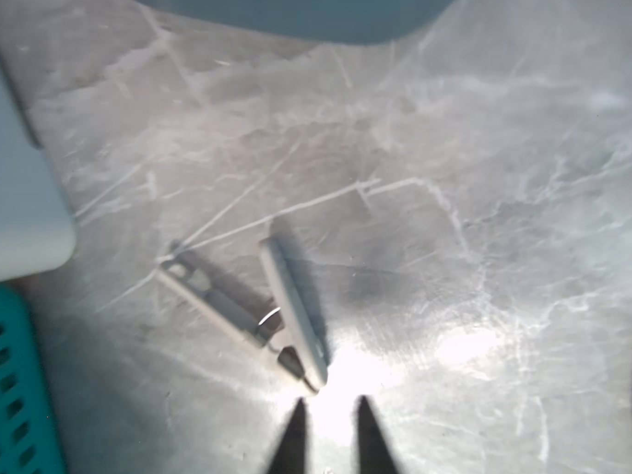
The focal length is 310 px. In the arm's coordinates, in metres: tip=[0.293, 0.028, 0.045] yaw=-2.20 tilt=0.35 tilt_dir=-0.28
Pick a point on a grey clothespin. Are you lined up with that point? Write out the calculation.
Grey clothespin: pixel (287, 301)
Where the gripper would land: (344, 353)
Offset right in the picture ~ -0.023 m
Offset up in the picture ~ 0.022 m
Picture right, in the arm's axes = (cos(yaw), sin(yaw)) = (cos(-2.20), sin(-2.20)) = (-0.589, -0.808)
Picture up, in the arm's axes = (-sin(yaw), cos(yaw)) = (0.808, -0.589)
Move = offset right * picture right + offset up * picture up = -0.023 * (-0.589, -0.808) + 0.022 * (0.808, -0.589) = (0.031, 0.006) m
Goal = tip + move = (0.293, 0.028) + (0.031, 0.006) = (0.324, 0.034) m
Distance to move = sqrt(0.031**2 + 0.006**2) = 0.032 m
Lined up (within 0.02 m)? 0.032 >= 0.02, so no
